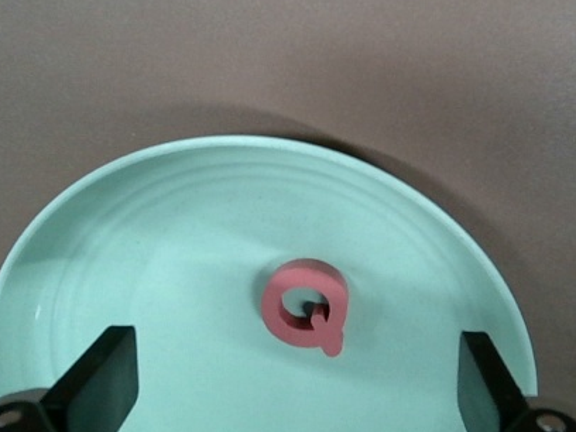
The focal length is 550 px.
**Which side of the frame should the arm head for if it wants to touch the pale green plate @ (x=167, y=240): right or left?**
Left

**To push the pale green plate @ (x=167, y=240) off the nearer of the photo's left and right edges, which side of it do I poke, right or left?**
Right

